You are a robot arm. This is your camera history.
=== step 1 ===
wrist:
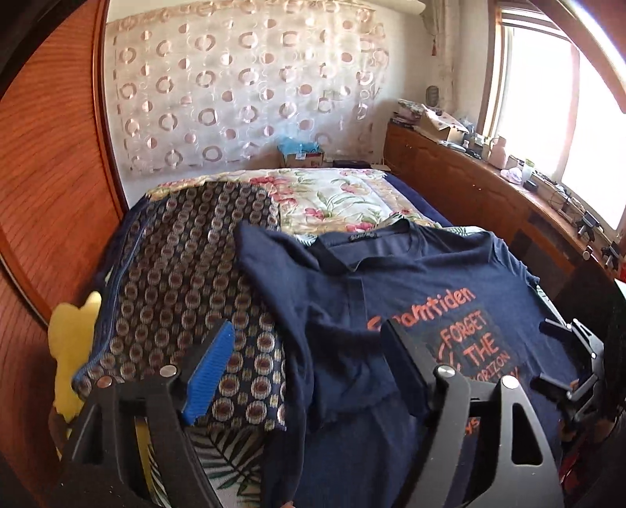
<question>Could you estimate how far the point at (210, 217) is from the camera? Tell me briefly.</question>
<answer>Approximately 278 millimeters.</answer>
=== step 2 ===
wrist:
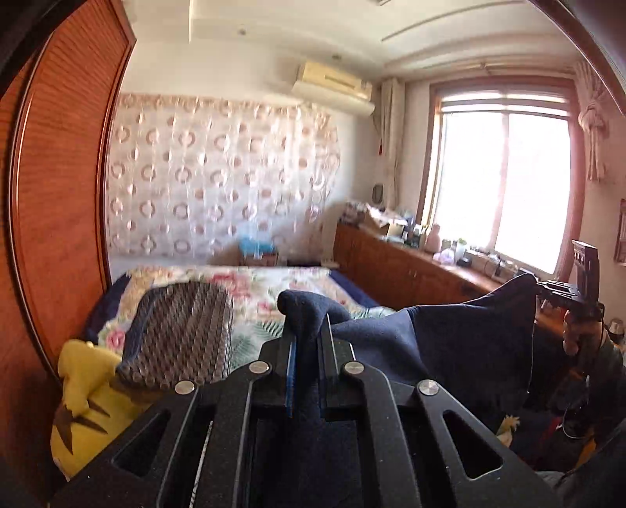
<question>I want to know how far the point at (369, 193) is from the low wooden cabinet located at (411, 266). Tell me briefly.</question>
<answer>Around 1225 millimeters, point to point.</answer>
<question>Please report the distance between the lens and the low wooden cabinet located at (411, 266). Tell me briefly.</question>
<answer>1700 millimeters from the camera.</answer>
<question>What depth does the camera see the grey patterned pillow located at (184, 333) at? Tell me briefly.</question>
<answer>398 millimeters or so.</answer>
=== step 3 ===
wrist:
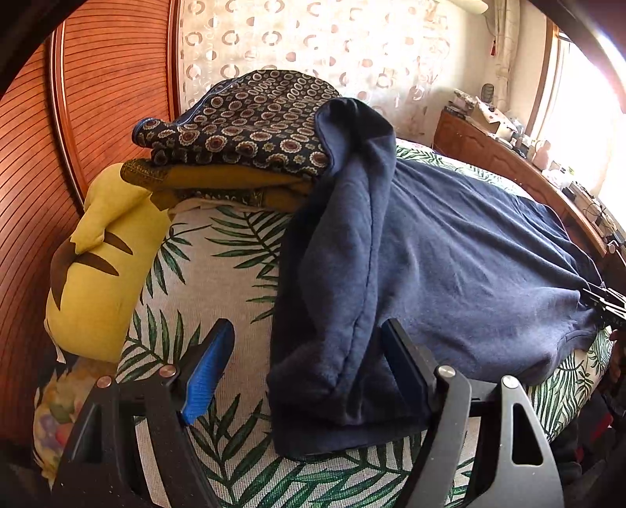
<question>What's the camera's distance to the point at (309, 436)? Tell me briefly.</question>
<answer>Roughly 88 millimeters from the viewpoint.</answer>
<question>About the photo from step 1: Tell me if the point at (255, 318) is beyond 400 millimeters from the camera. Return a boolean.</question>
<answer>False</answer>
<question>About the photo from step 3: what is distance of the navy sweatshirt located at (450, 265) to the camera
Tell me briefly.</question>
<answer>It's roughly 164 millimeters from the lens.</answer>
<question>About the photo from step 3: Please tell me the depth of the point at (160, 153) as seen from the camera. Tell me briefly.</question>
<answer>The depth is 157 millimeters.</answer>
